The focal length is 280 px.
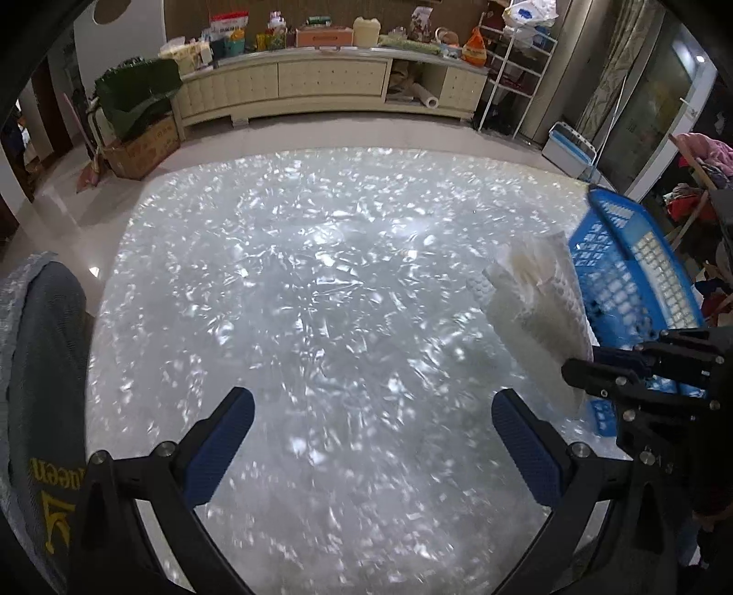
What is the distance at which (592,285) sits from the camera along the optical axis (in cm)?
21.0

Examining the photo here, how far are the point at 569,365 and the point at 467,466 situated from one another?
0.114m

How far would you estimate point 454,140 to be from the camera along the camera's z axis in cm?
126.8

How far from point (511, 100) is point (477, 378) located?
6.779ft

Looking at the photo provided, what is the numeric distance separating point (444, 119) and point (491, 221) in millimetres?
1500

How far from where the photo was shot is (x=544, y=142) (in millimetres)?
1436

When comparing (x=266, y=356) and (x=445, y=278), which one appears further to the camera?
(x=445, y=278)

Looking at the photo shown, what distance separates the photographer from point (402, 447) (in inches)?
7.76

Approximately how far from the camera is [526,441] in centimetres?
7.5

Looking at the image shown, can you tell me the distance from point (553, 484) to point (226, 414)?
0.106 metres

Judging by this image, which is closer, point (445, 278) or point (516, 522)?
point (516, 522)

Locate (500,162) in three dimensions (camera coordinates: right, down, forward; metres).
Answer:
(0.235, -0.261, 0.420)

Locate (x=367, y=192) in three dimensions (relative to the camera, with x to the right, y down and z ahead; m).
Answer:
(-0.005, -0.141, 0.324)

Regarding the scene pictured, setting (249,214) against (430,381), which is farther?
(249,214)

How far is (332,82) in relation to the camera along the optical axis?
3.453ft

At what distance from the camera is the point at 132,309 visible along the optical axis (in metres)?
0.214

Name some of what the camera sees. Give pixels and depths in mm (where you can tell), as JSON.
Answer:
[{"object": "blue basket", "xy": [637, 274]}, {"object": "wire rack", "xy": [517, 68]}, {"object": "long cream sideboard", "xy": [320, 82], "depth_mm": 1040}, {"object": "cardboard box", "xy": [141, 146]}, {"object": "table", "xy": [298, 298], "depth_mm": 246}]

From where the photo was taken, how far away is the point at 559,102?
3.800ft
